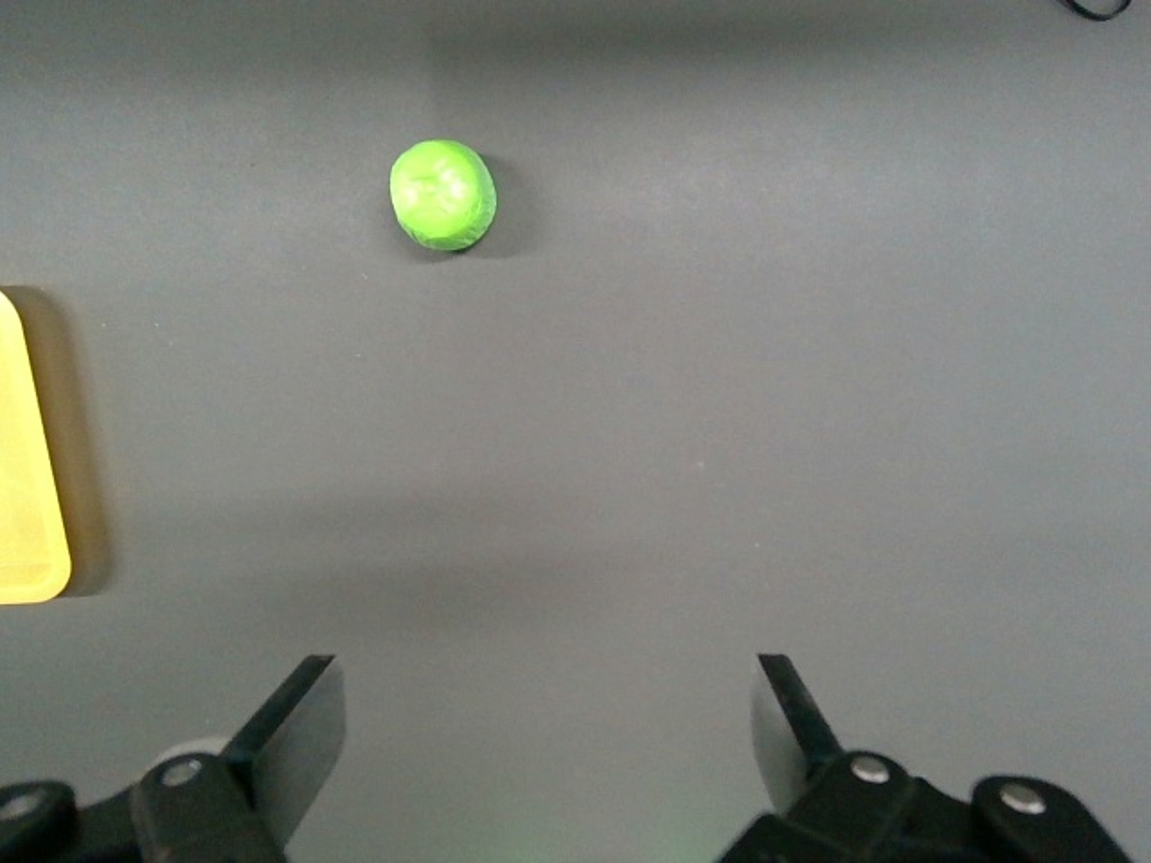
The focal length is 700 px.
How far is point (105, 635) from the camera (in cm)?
60.4
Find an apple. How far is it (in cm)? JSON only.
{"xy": [443, 195], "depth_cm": 46.3}
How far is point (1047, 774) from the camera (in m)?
0.630
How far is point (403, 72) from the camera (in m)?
0.516
